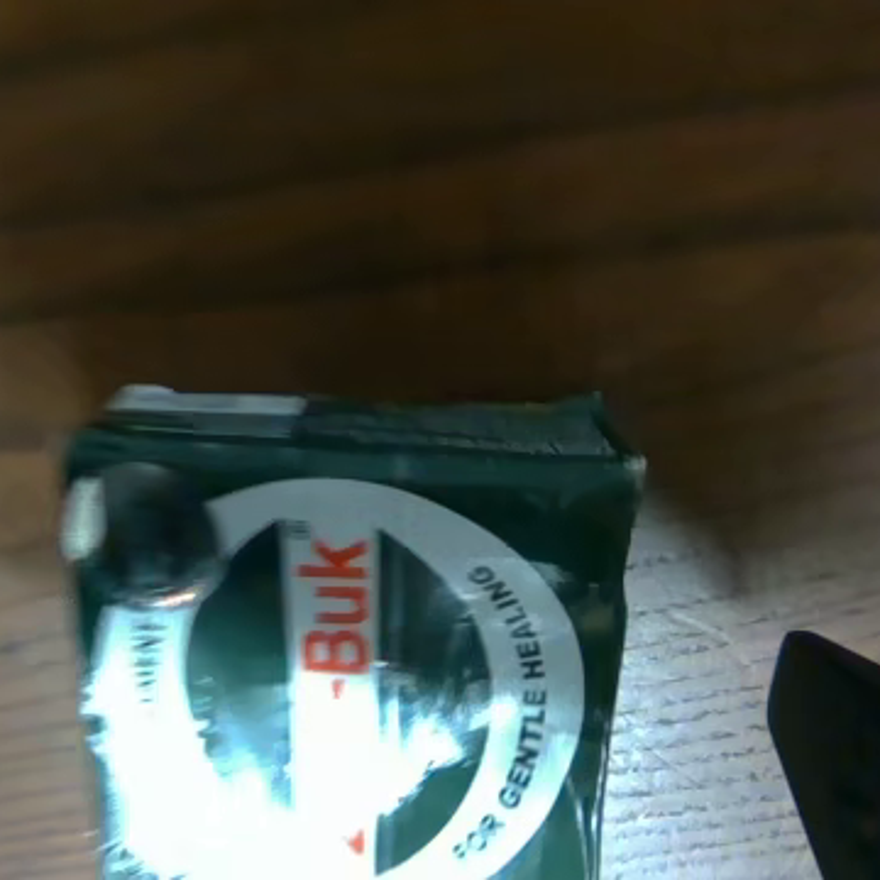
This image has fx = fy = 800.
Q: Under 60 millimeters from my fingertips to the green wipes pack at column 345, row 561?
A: Yes
